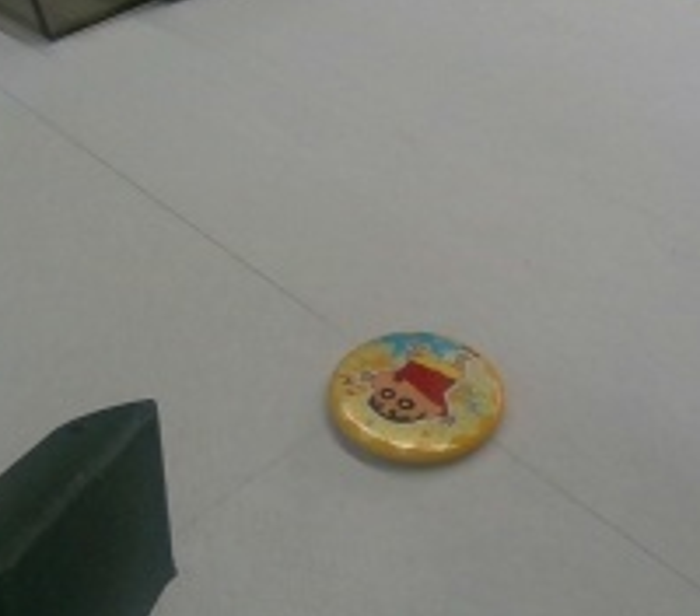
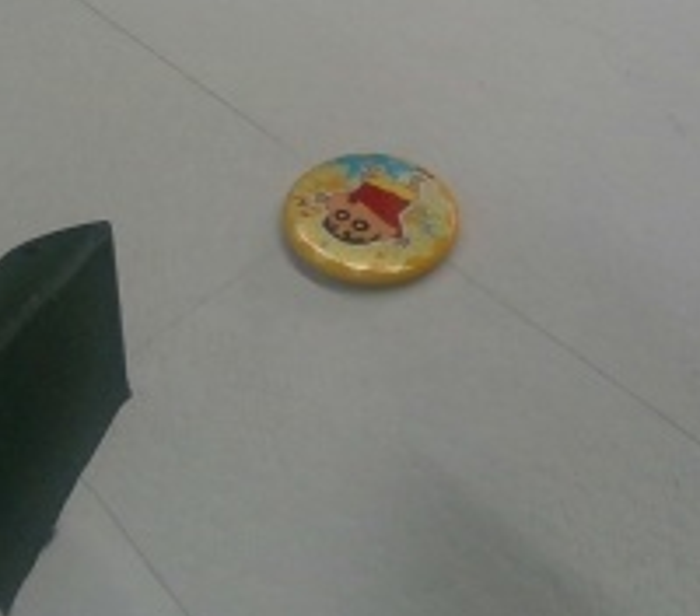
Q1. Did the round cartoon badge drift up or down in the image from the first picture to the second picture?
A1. up

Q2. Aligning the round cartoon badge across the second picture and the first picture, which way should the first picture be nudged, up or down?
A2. up

